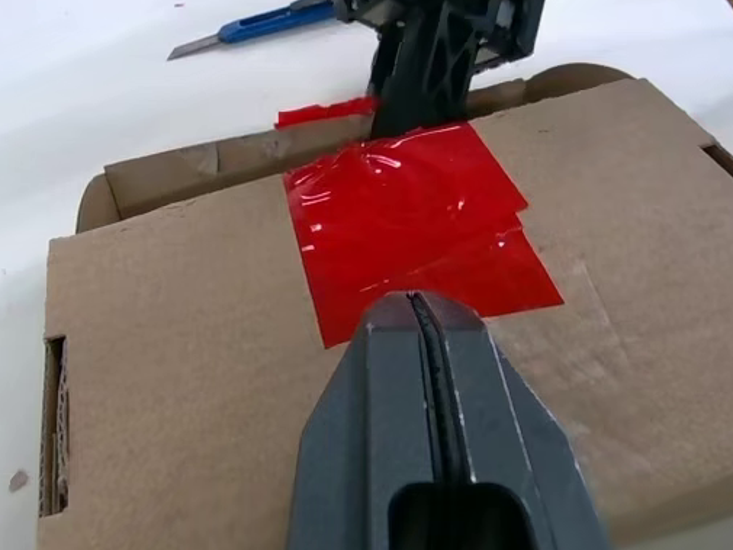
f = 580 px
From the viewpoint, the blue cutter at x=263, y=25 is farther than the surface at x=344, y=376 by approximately 22 cm.
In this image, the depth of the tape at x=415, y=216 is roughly 13 cm.
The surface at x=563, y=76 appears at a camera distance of 19 cm.
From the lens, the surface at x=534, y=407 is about 7 cm away.
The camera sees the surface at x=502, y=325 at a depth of 11 cm.
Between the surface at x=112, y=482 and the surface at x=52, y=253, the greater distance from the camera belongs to the surface at x=52, y=253.
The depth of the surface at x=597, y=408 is 10 cm.
